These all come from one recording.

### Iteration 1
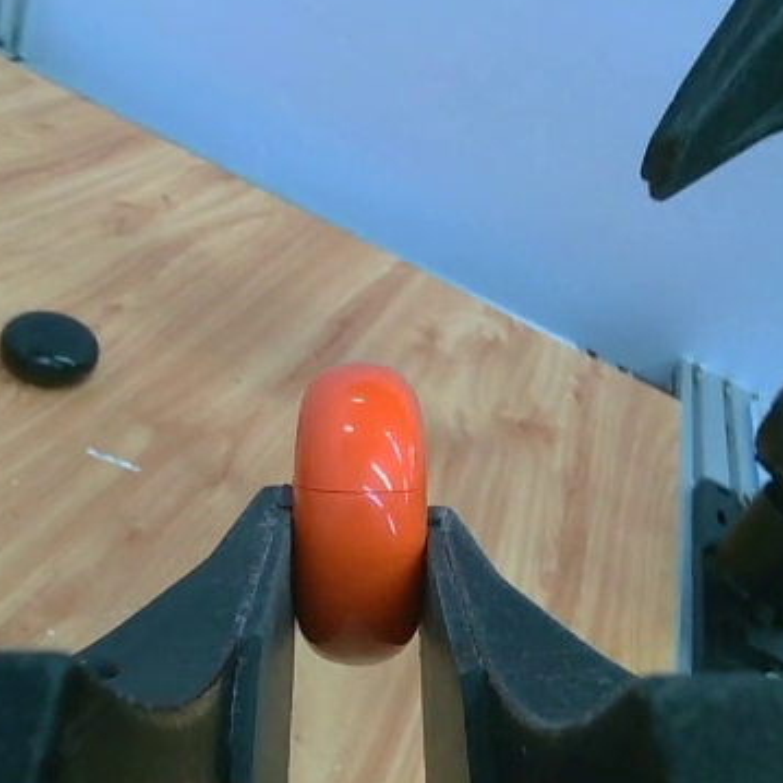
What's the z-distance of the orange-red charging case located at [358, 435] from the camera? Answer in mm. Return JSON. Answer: {"answer_mm": 124}

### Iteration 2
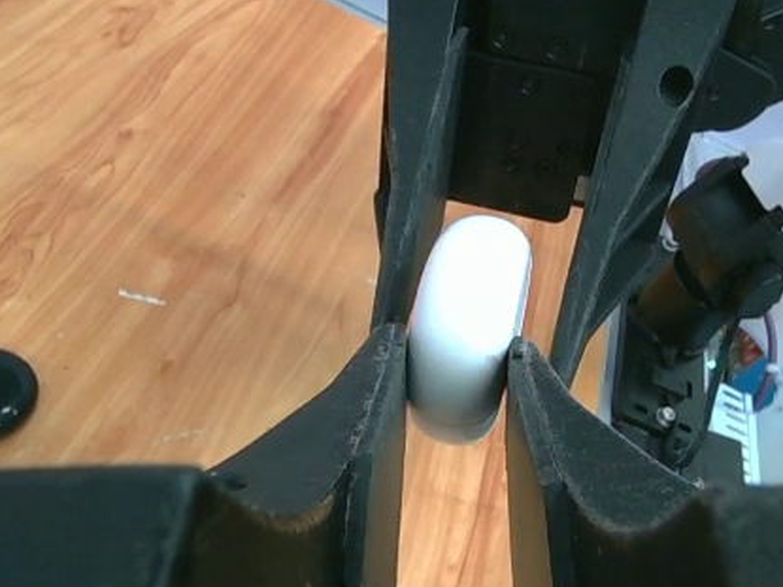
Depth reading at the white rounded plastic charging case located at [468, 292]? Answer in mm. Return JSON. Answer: {"answer_mm": 141}
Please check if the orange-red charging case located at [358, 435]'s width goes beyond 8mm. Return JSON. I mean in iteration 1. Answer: {"answer": true}
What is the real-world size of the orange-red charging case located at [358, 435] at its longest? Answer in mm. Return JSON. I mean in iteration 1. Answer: {"answer_mm": 45}
